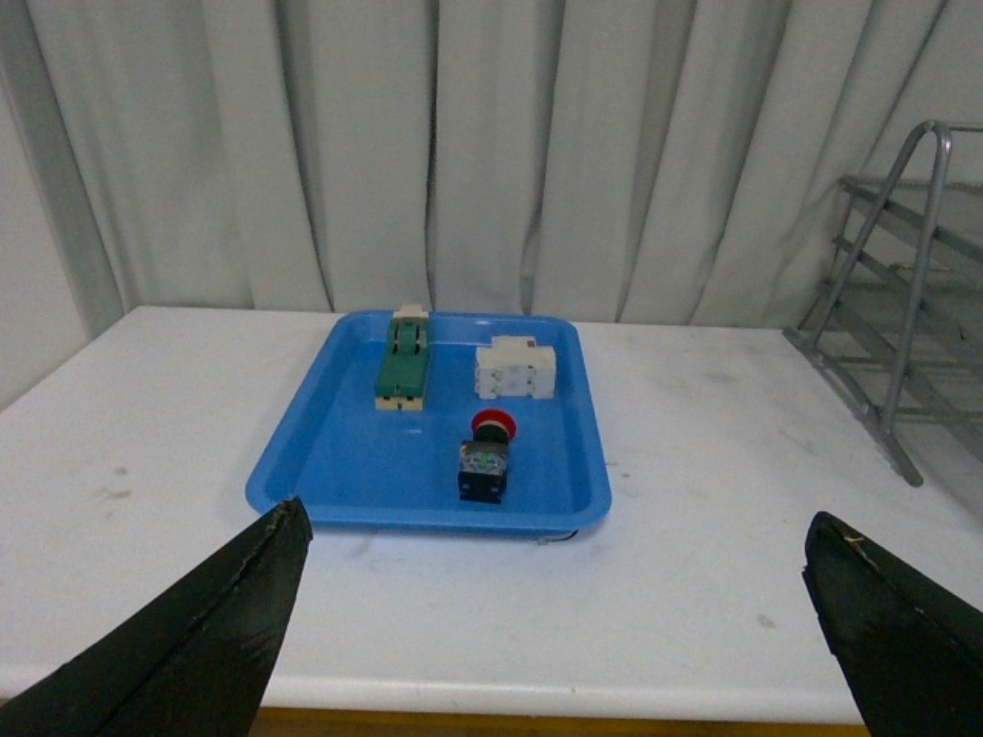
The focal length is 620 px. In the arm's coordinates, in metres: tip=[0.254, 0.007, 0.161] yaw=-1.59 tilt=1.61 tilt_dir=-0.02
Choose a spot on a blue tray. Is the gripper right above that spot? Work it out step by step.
Blue tray: at (347, 453)
Where the gripper would land: below the picture
Offset right in the picture ≈ -0.122 m
Offset up in the picture ≈ 0.349 m
Picture right, in the arm's axes = (cos(yaw), sin(yaw)) = (cos(-1.59), sin(-1.59)) = (-0.019, -1.000)
Picture up, in the arm's axes = (-sin(yaw), cos(yaw)) = (1.000, -0.019)
Move = offset right * picture right + offset up * picture up = -0.122 * (-0.019, -1.000) + 0.349 * (1.000, -0.019) = (0.351, 0.115) m
New position = tip + move = (0.254, 0.007) + (0.351, 0.115) = (0.605, 0.122) m
Length of the move = sqrt(0.351^2 + 0.115^2) = 0.369 m
Lined up (within 0.02 m)? 0.369 >= 0.02, so no
